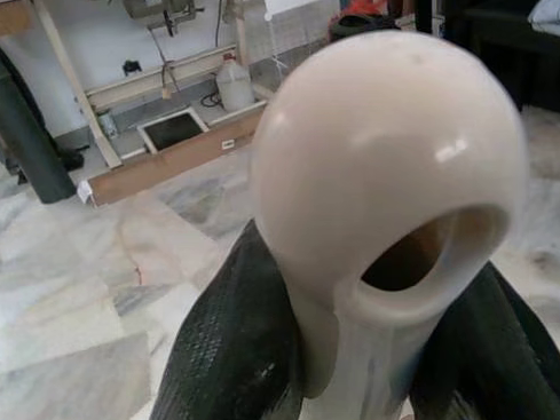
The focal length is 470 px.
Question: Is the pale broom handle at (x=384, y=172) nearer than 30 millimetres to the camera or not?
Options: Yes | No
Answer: No

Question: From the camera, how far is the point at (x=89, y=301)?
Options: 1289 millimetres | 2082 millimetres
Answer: 1289 millimetres

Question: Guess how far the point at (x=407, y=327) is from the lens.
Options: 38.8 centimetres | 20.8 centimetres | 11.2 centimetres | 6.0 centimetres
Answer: 6.0 centimetres

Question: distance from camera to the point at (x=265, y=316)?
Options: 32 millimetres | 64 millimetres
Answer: 64 millimetres

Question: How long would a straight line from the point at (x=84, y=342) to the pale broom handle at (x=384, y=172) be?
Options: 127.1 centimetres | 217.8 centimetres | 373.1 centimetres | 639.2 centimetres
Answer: 127.1 centimetres

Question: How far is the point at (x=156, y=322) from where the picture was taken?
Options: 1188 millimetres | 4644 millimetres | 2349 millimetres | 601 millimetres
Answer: 1188 millimetres

